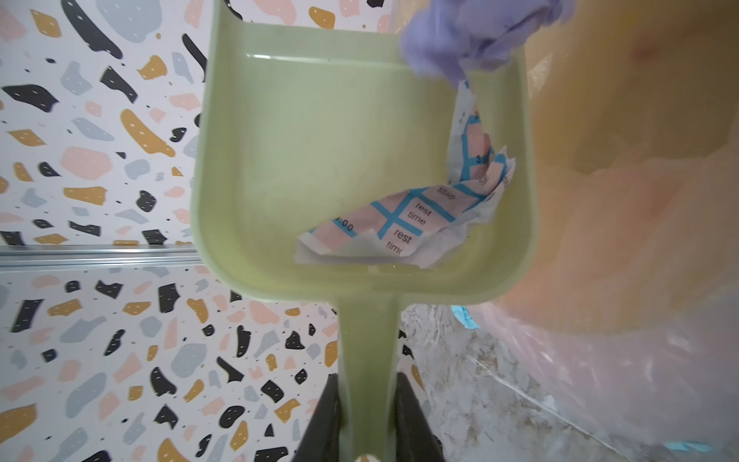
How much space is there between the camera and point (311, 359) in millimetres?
577

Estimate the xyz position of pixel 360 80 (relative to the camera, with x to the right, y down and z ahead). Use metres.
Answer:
(-0.002, -0.069, 0.117)

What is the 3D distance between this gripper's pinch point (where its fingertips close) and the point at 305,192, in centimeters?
7.8

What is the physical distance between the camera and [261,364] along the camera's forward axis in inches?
21.18

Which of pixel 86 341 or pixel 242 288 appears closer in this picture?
pixel 242 288

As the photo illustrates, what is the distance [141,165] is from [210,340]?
1.064ft

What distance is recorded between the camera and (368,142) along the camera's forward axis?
0.380 ft

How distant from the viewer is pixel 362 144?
11.6 cm

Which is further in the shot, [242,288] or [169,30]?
[169,30]

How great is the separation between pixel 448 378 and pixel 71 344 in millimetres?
672

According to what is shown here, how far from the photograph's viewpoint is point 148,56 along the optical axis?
0.317 meters

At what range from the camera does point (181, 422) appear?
1.470 ft

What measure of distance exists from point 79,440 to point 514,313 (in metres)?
0.633

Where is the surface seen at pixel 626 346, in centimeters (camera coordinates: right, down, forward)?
(7.6, 2.8, 7.5)

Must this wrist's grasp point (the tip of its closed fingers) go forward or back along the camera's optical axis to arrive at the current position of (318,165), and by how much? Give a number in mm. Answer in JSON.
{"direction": "forward", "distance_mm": 21}

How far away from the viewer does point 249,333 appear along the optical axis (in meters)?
0.559

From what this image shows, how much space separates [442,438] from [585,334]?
1.798 ft

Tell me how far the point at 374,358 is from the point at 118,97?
18.44 inches

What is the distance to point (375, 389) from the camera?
77 mm

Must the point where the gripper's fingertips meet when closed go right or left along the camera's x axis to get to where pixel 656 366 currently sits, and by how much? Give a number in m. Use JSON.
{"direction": "right", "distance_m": 0.082}

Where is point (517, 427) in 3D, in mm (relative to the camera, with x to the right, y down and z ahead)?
(223, 249, 376)

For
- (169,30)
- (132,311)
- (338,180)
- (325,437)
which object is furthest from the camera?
(132,311)

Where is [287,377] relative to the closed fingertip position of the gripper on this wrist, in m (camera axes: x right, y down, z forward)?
(-0.159, 0.208, 0.448)

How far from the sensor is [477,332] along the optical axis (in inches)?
17.15

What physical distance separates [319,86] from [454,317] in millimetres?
451

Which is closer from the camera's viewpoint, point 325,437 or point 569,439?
point 325,437

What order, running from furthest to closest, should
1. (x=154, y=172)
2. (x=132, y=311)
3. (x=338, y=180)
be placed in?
(x=132, y=311) > (x=154, y=172) > (x=338, y=180)
